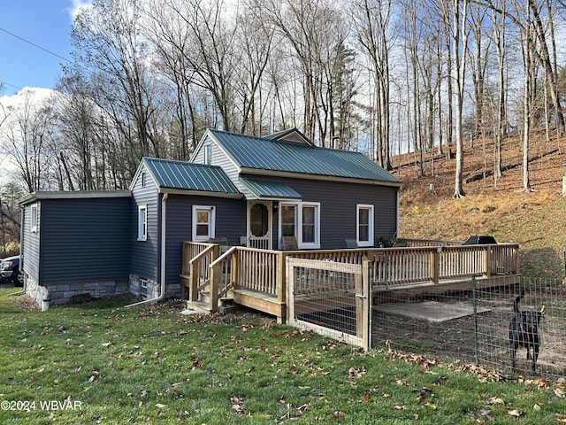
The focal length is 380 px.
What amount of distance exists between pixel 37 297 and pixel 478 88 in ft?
89.0

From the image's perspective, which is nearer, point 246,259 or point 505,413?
point 505,413

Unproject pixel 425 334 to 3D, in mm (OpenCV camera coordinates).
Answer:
(2646, 2253, 7090)

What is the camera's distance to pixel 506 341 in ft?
20.3

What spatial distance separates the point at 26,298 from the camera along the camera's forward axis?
1302cm

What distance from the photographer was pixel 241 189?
38.8 ft

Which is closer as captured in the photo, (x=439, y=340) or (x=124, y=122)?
(x=439, y=340)

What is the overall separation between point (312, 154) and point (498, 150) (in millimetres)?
12831

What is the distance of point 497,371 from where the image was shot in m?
4.79

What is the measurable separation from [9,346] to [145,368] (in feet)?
9.92

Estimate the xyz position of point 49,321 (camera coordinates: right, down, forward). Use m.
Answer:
(-5.02, 2.35, 8.25)

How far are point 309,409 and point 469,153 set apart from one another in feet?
103

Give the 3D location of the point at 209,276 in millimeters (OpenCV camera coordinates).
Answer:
(-1809, 1571, 9375)

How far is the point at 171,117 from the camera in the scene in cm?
2950

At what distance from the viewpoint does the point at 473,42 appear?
2662cm

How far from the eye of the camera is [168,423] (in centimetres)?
359

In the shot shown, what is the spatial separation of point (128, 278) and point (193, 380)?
8.49 metres

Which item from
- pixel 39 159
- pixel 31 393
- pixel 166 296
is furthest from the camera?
pixel 39 159

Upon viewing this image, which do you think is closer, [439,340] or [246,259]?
[439,340]

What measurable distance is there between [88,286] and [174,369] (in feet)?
25.6

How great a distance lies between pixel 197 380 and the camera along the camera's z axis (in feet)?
15.3

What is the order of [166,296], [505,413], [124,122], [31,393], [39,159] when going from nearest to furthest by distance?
[505,413] < [31,393] < [166,296] < [124,122] < [39,159]

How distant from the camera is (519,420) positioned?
3506 millimetres
